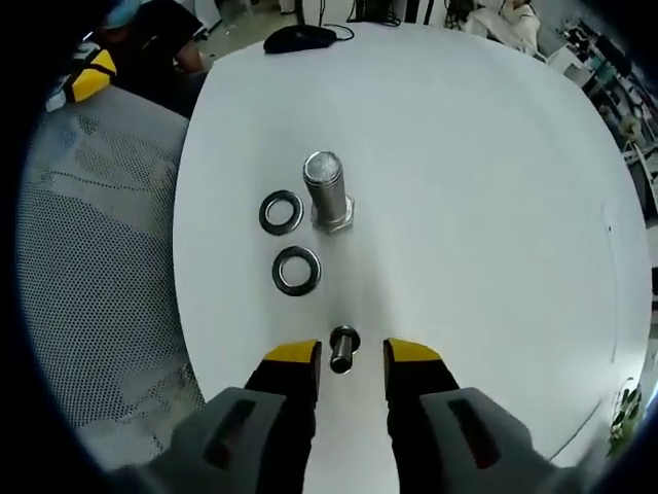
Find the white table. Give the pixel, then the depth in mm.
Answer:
[483,185], 163 mm

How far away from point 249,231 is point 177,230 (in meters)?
0.09

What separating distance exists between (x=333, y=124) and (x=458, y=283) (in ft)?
0.57

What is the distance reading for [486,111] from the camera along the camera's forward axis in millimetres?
183

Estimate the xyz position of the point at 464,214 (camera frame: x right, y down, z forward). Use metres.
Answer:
(0.097, -0.025, 0.158)

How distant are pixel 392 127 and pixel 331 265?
137 mm

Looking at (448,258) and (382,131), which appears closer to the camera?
(448,258)

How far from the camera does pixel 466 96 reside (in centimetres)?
18.8

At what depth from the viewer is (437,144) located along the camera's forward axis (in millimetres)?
172

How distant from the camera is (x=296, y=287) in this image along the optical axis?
15.0cm

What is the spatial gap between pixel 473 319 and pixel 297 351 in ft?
0.43

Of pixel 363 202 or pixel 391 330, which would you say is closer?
pixel 391 330

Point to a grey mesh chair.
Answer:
(94,257)

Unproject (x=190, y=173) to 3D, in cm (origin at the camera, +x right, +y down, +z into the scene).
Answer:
(-16.5, -7.7, 18.0)

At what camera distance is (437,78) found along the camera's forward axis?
195mm

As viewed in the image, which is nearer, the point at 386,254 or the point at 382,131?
the point at 386,254

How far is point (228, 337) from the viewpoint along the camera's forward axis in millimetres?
145

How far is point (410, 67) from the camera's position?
200mm

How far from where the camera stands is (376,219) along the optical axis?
159mm

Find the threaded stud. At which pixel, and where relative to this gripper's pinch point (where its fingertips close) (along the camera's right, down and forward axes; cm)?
(326, 190), offset (-2.0, -8.1, -2.6)
